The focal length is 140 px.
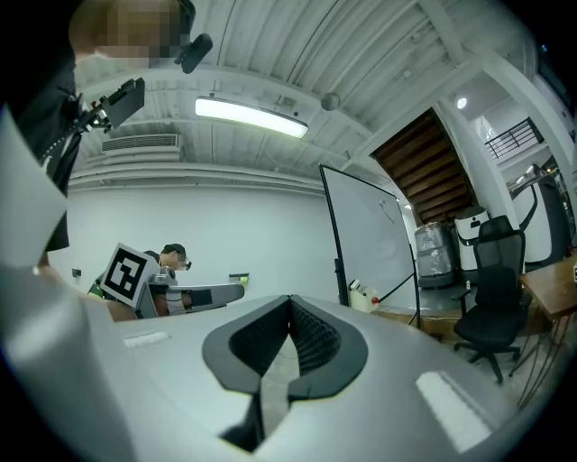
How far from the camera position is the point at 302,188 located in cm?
273.7

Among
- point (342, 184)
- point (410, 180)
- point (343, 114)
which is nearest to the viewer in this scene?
point (342, 184)

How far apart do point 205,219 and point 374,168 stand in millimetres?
3119

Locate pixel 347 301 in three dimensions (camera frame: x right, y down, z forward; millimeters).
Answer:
(276, 345, 578)

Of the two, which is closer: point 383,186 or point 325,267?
point 325,267

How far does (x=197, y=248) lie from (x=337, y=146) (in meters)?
2.73

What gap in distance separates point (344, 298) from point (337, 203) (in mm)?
503

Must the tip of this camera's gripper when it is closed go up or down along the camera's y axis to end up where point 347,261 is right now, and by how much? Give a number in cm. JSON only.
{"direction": "down", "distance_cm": 10.8}

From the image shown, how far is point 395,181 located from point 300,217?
1.98 meters

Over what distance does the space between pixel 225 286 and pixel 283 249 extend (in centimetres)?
218.0

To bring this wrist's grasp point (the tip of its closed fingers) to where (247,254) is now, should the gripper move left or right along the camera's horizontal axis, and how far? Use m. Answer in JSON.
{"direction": "left", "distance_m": 0.650}

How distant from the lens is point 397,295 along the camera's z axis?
1.91 meters

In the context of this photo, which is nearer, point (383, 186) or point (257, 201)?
point (257, 201)

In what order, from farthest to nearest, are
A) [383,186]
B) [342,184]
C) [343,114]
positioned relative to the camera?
[383,186] > [343,114] > [342,184]

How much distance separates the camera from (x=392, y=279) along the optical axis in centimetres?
83.1

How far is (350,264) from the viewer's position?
2.144 ft

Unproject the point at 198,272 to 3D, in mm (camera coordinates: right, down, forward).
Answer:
(-1301, 610, 1694)

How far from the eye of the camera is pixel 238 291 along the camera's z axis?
0.16m

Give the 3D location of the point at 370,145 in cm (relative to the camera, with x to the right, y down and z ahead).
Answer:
(118.7, -123.8, 165.9)

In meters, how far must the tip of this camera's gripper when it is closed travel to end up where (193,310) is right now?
0.12

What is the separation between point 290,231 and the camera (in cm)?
248.6

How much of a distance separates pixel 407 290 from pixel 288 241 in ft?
8.25

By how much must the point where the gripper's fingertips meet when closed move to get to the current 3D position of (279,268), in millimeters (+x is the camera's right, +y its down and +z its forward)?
(-154, 587, 2076)

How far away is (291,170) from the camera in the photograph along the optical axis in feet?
8.22

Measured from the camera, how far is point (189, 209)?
189.9 cm

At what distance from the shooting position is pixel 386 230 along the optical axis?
959mm
